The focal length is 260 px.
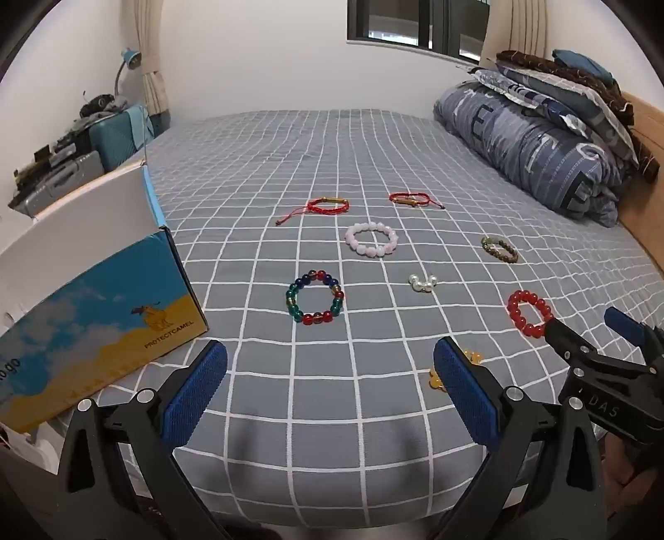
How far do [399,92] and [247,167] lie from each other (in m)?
0.911

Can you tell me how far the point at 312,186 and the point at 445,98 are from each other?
3.180 ft

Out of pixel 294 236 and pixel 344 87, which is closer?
pixel 294 236

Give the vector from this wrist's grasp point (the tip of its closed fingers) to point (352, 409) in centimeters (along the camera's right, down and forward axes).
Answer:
(1.6, 6.5, 3.7)

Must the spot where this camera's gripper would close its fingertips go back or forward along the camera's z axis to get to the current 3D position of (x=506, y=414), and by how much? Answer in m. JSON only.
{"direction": "back", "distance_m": 0.074}

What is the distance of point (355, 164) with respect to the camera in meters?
0.622

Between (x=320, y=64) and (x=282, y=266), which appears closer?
(x=282, y=266)

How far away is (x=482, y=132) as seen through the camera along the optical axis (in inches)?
28.16

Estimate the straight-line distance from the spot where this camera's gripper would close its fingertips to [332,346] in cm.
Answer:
8.8

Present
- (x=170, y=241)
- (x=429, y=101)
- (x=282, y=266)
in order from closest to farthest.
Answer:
1. (x=170, y=241)
2. (x=282, y=266)
3. (x=429, y=101)

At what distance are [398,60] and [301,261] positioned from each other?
1208 millimetres

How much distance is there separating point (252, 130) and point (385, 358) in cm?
101.7

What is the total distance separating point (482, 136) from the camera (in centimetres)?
72.2

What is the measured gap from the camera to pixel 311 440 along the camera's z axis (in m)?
0.150

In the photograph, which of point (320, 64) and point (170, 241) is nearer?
point (170, 241)

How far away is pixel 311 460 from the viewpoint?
0.140 metres

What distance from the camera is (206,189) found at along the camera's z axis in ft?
1.583

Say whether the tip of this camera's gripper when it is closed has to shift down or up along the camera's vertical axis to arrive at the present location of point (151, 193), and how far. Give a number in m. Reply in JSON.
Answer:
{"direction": "up", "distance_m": 0.110}

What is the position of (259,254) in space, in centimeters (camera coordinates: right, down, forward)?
(-8.7, -2.3, 30.5)

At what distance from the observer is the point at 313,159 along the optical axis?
63.9 cm

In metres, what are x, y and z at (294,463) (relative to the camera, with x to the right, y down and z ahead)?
(-0.025, 0.130, 0.138)

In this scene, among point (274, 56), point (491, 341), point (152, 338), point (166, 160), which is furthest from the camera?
point (274, 56)

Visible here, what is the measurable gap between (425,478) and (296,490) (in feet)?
0.292

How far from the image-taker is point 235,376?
18.7 centimetres

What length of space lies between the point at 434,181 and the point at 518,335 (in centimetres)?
45.5

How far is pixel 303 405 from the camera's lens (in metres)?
0.170

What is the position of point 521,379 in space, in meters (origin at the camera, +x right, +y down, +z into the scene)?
(0.179, 0.100, 0.175)
